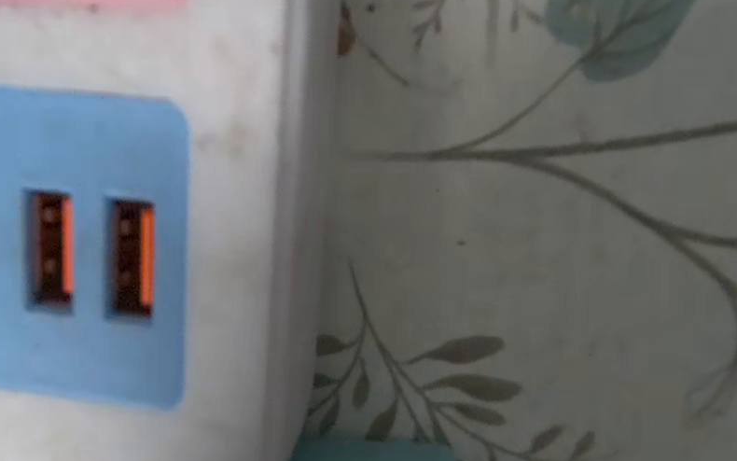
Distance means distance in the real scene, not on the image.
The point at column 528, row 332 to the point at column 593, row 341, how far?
10 millimeters
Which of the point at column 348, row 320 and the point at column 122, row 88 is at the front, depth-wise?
the point at column 122, row 88
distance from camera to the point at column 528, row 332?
100 millimeters
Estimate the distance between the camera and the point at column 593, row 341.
99 millimeters
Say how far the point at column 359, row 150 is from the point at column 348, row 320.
25 millimeters
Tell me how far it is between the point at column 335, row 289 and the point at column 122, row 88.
45 millimeters
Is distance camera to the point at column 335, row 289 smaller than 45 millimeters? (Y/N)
N
